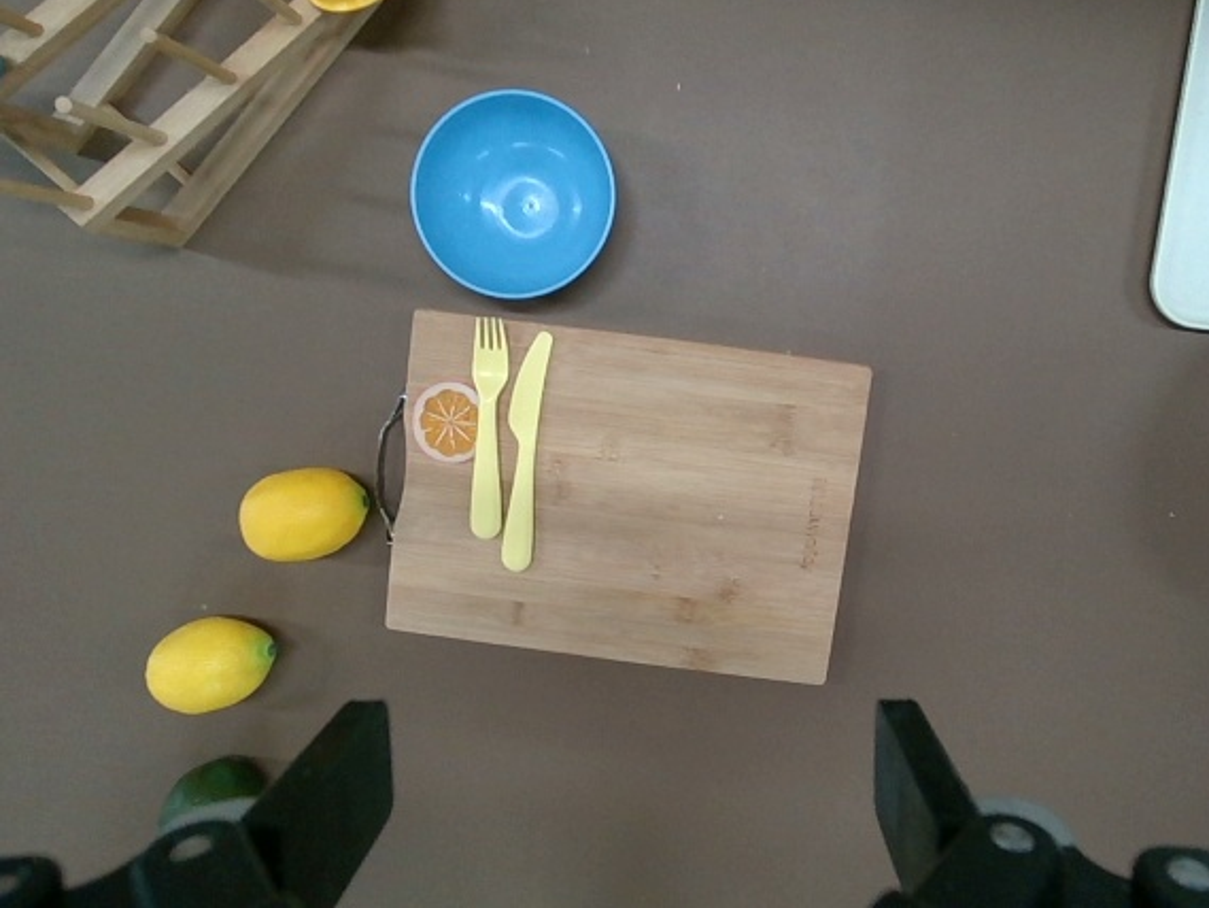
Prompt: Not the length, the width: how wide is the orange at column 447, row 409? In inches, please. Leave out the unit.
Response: 1.8

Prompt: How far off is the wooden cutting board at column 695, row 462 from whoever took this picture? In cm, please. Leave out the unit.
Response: 58.8

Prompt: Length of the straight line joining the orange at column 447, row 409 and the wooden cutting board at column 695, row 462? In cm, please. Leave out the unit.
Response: 18.2

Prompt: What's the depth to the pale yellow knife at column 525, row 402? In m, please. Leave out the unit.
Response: 0.584

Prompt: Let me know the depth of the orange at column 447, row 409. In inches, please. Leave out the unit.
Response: 23.2

